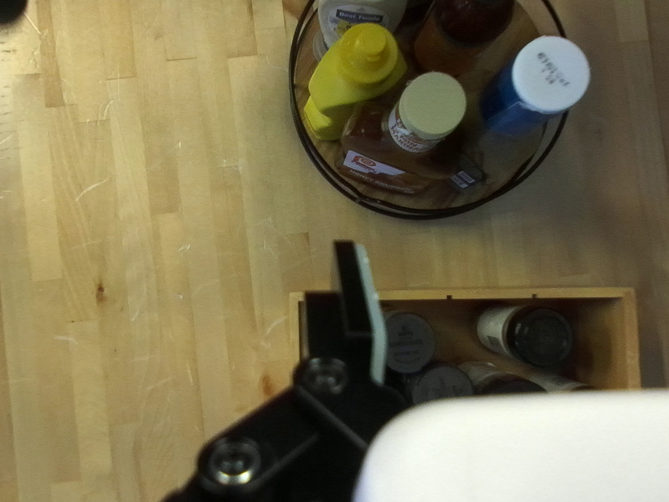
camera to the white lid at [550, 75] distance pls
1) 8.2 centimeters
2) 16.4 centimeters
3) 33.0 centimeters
3
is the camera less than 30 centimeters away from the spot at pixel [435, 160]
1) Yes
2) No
2
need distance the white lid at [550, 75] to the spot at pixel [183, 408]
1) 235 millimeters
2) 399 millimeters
2
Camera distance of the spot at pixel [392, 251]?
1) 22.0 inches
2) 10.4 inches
1
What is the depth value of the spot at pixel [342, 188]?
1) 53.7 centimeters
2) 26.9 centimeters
1
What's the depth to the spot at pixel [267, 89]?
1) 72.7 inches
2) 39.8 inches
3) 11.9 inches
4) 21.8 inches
4
